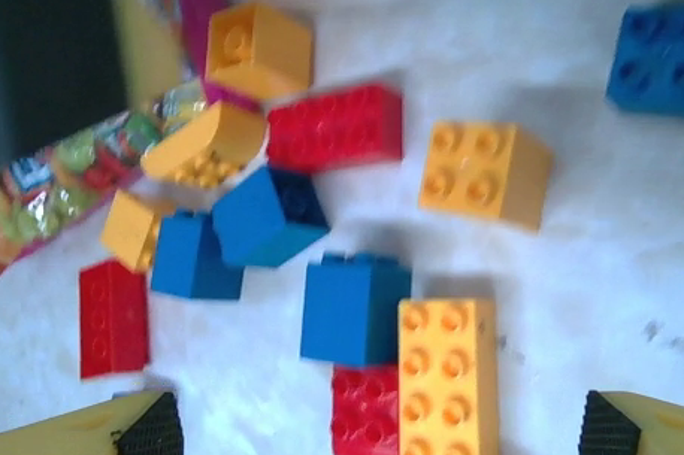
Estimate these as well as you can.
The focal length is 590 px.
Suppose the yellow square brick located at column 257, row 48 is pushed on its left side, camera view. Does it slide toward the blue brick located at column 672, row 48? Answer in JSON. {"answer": "yes"}
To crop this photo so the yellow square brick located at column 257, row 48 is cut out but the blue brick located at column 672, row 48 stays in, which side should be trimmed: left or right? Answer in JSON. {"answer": "left"}
